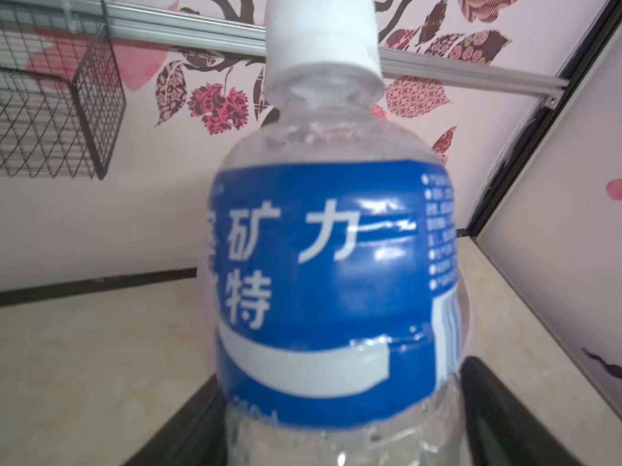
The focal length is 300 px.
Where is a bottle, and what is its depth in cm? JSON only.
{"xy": [334, 248], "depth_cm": 6.3}
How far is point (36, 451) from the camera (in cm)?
35.6
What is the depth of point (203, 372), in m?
0.460
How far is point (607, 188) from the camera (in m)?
0.633
